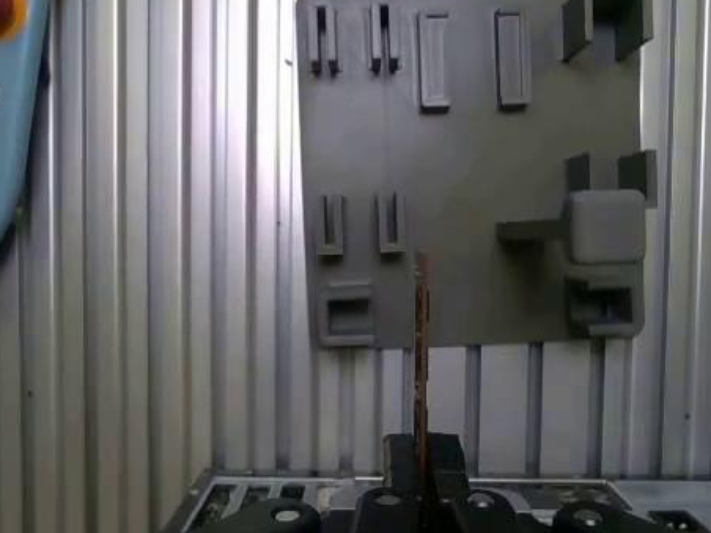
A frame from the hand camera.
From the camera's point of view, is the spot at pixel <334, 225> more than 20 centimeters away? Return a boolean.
True
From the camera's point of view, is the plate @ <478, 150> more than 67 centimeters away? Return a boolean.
False
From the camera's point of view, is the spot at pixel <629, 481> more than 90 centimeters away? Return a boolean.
False
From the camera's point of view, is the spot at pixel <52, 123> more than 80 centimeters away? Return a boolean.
False
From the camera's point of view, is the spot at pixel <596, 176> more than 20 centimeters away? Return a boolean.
True
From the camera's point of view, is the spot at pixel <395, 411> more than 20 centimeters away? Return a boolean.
True
